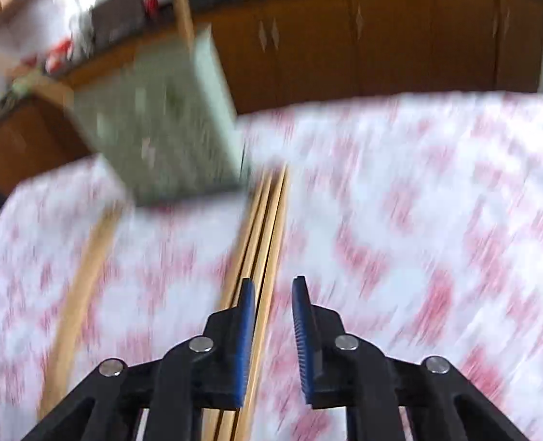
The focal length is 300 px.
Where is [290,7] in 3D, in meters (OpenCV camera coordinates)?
(0.077, -0.876, 0.998)

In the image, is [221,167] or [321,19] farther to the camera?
[321,19]

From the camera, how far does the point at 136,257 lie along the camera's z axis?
0.250 m

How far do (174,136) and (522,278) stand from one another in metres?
0.285

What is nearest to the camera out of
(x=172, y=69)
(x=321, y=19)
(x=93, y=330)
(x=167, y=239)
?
(x=172, y=69)

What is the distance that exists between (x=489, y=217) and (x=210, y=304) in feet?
0.751

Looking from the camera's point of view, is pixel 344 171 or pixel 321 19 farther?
pixel 321 19

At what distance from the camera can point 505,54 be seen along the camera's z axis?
0.964 metres

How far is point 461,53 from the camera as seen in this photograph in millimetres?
1030

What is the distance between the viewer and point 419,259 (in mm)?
189

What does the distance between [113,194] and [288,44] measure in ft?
3.632

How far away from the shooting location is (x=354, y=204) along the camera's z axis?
9.40 inches

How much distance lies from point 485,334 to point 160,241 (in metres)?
0.266

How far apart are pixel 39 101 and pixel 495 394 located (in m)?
2.102

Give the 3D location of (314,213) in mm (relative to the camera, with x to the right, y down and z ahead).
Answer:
(35, -5, 241)

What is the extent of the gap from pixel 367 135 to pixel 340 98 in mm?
1138

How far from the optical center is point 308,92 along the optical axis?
4.235ft

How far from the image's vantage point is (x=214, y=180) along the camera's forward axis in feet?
0.850

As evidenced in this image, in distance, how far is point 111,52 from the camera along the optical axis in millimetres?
1126

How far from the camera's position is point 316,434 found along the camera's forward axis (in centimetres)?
13.0

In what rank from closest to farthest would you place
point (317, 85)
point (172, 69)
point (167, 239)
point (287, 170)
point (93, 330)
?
point (172, 69)
point (93, 330)
point (167, 239)
point (287, 170)
point (317, 85)

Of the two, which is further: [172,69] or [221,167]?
[221,167]

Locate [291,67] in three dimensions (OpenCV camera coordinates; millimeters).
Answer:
(86, -682, 1203)
